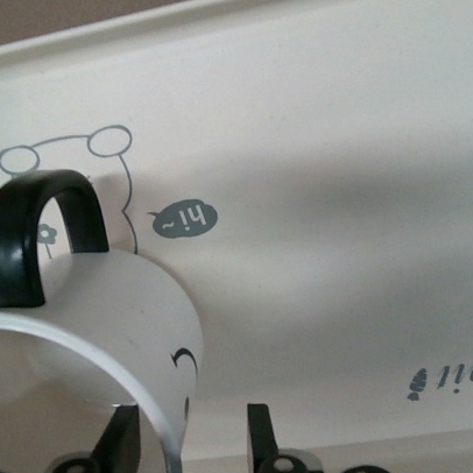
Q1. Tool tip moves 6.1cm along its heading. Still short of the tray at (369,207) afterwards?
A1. Nope.

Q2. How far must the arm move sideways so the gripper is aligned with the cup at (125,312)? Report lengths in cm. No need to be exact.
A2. 2cm left.

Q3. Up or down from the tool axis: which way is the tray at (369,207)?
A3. Up.

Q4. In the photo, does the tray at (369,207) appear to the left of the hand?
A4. Nope.

